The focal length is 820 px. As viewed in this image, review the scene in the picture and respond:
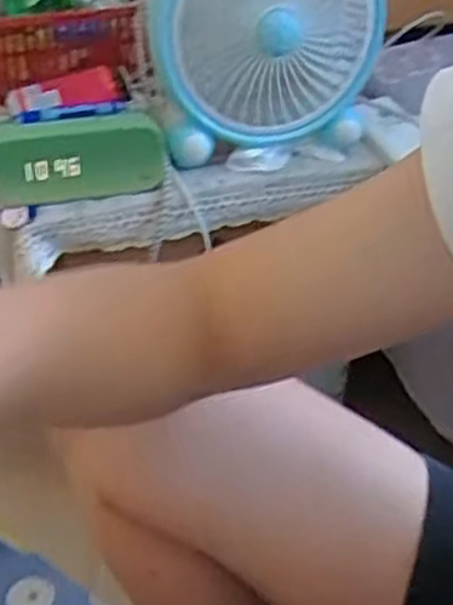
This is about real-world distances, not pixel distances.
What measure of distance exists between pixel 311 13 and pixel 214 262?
18.06 inches

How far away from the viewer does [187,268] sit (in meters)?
0.34

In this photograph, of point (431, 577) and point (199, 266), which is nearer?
point (199, 266)

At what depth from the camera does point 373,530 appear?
1.694 ft

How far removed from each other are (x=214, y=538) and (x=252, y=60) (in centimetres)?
42.2

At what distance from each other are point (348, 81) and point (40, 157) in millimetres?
288

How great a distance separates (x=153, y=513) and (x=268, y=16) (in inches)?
17.27

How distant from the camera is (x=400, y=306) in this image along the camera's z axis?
0.36 m

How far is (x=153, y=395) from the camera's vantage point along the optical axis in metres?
0.35

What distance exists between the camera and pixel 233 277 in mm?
339

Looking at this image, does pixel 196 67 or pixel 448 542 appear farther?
pixel 196 67

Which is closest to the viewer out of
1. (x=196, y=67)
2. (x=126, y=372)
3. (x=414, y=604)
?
(x=126, y=372)

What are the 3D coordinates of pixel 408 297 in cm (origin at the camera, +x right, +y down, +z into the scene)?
(8.0, -0.2, 36.0)

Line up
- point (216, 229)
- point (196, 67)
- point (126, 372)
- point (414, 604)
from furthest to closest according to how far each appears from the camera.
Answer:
1. point (216, 229)
2. point (196, 67)
3. point (414, 604)
4. point (126, 372)

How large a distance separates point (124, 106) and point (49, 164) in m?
0.09

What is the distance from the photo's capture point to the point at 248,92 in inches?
29.12

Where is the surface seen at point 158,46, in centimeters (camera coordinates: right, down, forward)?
(-5.9, -21.9, 70.5)

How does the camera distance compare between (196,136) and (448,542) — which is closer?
(448,542)

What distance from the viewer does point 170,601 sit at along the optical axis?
500 millimetres

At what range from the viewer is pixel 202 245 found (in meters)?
0.79

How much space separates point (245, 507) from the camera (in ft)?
1.66

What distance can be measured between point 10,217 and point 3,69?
20.7 centimetres

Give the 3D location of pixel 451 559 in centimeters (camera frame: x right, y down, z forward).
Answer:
(13.4, 15.3, 49.0)
